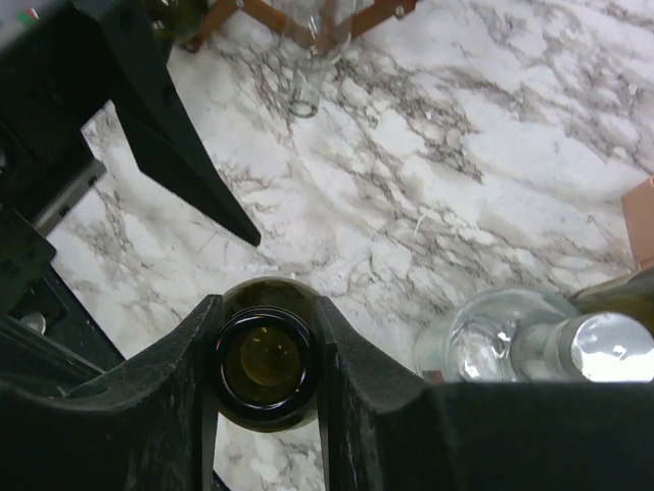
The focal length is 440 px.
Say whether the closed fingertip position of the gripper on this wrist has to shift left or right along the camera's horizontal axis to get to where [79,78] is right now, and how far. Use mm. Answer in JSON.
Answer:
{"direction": "left", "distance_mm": 75}

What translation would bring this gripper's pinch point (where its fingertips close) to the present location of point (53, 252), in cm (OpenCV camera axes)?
(-10.9, -1.7, 4.8)

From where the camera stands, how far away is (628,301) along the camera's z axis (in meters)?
0.269

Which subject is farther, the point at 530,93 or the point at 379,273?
the point at 530,93

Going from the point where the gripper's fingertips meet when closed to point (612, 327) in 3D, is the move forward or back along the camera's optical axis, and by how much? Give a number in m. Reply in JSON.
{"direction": "forward", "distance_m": 0.042}

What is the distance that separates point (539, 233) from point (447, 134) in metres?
0.134

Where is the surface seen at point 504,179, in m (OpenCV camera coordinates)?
(0.175, -0.065, 0.457)

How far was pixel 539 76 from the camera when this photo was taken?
487mm

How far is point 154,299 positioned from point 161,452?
39.5 centimetres

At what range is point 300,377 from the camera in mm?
121

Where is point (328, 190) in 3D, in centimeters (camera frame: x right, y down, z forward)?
(0.0, -5.6, 46.1)

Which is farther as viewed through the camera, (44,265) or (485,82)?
(485,82)

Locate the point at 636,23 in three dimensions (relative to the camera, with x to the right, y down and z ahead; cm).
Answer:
(32.6, -23.6, 49.9)

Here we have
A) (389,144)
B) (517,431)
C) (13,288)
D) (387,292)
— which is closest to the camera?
(517,431)

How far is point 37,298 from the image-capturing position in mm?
438

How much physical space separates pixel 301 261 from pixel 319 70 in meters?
0.220

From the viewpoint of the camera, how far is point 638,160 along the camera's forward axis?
45.7cm

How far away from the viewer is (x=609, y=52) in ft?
1.610

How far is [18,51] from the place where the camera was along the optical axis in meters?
0.132

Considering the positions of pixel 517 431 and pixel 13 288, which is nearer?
pixel 517 431

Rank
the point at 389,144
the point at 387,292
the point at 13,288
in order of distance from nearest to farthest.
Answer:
1. the point at 13,288
2. the point at 387,292
3. the point at 389,144

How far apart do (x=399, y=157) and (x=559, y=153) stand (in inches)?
6.19

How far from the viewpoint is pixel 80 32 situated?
14.7cm

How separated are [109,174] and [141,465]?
481 mm

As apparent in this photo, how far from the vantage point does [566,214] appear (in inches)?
17.53

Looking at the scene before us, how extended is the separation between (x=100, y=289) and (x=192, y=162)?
0.321m

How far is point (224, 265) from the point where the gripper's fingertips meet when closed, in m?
0.308
